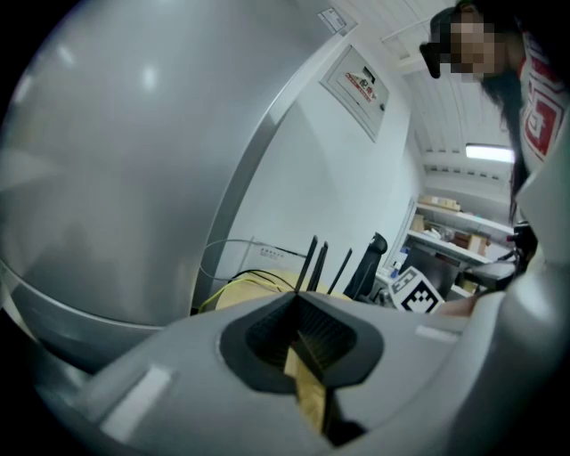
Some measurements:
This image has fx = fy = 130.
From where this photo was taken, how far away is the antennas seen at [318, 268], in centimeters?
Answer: 19.7 cm
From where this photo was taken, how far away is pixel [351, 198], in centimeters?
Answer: 66.9 cm
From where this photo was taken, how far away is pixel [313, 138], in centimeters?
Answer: 50.2 cm
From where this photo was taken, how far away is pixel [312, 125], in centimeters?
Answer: 48.1 cm
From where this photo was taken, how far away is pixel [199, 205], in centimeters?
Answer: 14.9 cm
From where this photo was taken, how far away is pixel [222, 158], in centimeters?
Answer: 14.6 cm
